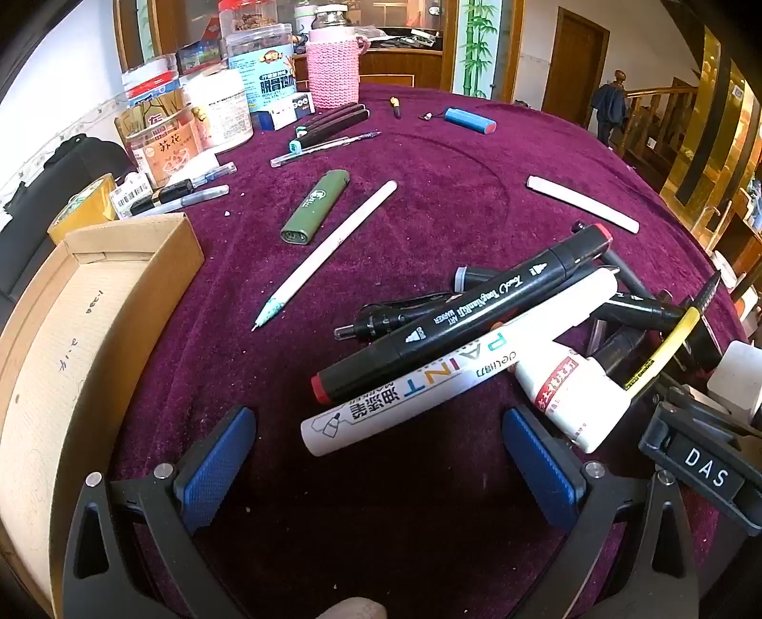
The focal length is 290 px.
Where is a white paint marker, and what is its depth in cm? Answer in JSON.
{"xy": [403, 398], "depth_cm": 9.3}
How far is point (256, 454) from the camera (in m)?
0.100
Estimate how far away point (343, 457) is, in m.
0.101
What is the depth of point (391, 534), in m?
0.084
